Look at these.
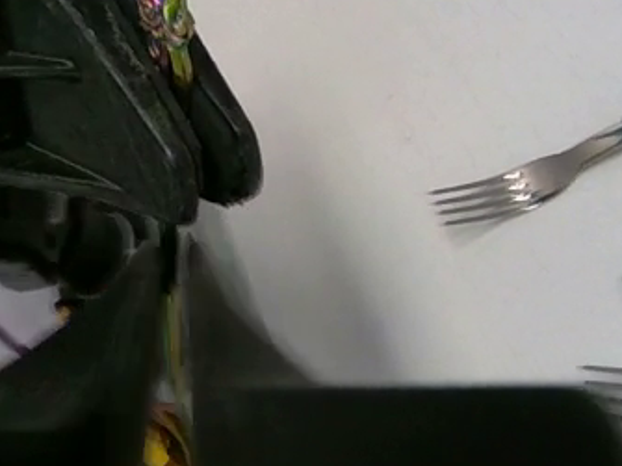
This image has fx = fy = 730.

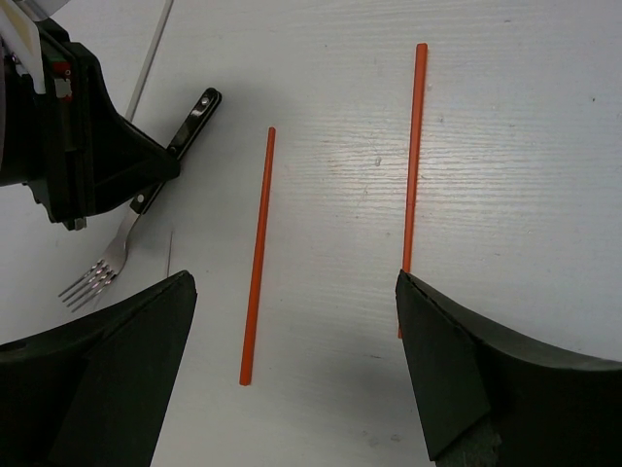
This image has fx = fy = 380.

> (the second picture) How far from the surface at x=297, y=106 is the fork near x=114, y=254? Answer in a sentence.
I get 19.7 centimetres.
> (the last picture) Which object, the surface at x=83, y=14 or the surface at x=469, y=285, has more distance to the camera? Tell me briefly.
Probably the surface at x=83, y=14.
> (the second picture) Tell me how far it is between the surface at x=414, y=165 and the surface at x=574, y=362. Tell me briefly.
About 19.1 centimetres apart.
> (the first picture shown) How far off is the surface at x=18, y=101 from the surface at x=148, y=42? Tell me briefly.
About 4.8 centimetres, straight-line.
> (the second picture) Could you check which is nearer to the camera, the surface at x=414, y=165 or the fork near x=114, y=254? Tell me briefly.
the surface at x=414, y=165
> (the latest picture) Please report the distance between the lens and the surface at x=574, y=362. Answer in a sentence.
I'd estimate 6.6 centimetres.
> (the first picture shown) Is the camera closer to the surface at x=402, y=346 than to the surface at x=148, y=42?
no
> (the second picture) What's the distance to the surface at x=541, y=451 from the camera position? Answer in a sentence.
Its depth is about 6.1 centimetres.
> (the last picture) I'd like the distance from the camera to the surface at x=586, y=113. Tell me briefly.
Approximately 21.4 centimetres.
